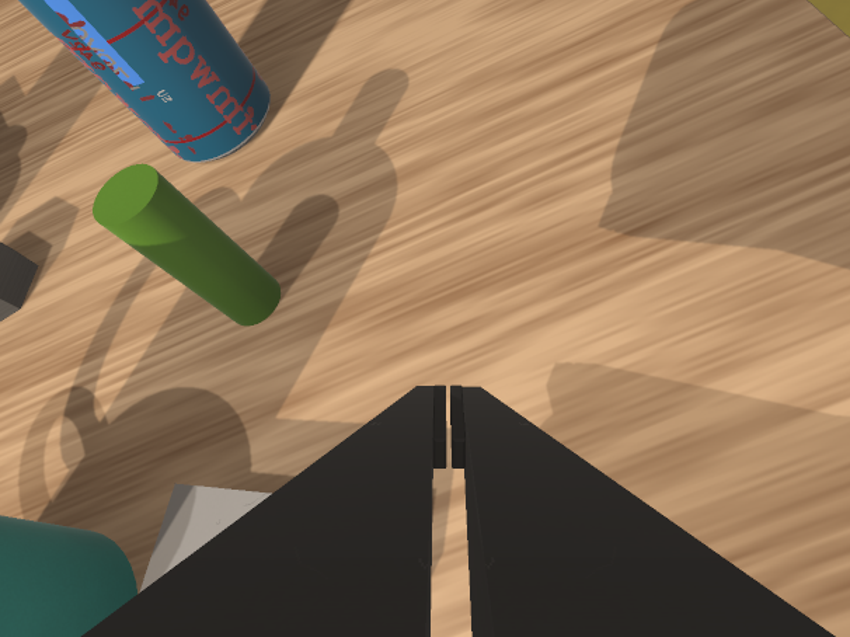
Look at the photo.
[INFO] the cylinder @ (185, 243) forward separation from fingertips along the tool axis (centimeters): 6.4
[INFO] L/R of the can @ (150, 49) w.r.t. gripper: left
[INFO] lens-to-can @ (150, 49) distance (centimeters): 21.8
